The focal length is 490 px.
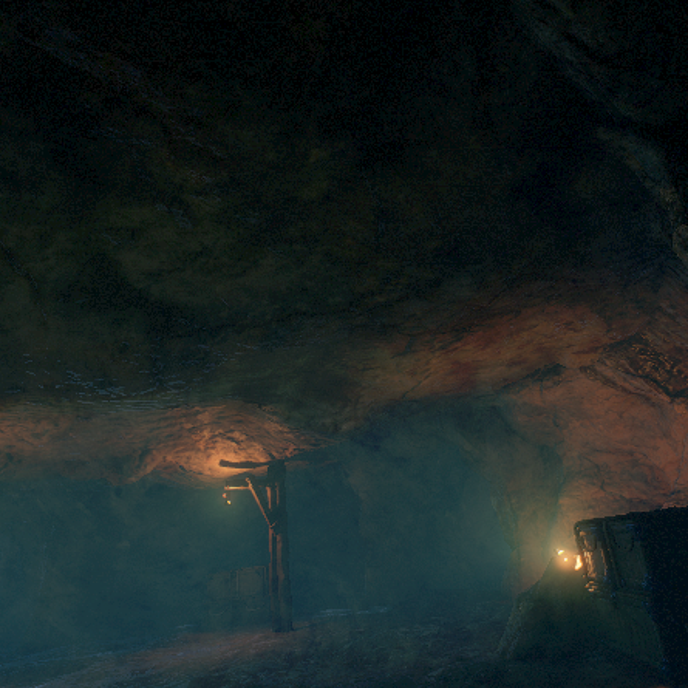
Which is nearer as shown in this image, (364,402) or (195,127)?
(195,127)

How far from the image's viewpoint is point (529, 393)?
36.6 ft

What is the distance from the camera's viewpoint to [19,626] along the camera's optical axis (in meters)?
22.5

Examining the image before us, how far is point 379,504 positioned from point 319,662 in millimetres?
8203

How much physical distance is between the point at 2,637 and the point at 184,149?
25.9 m

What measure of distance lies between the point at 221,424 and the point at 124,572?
10.6 meters

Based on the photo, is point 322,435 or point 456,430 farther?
point 456,430

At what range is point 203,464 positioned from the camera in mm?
15147

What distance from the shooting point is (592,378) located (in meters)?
9.99

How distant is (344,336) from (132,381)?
307 centimetres

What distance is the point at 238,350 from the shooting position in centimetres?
724

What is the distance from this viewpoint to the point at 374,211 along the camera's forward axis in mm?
4848

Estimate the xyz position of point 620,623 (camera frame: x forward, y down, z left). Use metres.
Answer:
(6.32, 3.86, -3.82)

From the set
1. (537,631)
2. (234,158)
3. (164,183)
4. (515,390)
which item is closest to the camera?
(234,158)

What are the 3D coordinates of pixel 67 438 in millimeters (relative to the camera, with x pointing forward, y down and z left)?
(12630, 2276, 6542)

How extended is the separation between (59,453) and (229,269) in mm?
10414

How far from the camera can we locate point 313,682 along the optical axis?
25.9 ft

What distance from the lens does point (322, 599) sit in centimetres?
1908

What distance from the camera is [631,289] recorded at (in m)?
7.13

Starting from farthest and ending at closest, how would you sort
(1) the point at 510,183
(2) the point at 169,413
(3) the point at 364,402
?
(2) the point at 169,413 > (3) the point at 364,402 > (1) the point at 510,183

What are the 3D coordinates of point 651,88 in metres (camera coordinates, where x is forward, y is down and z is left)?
(3.06, -1.66, -2.01)

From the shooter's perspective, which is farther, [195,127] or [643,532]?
[643,532]

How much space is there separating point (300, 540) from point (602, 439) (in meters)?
13.5
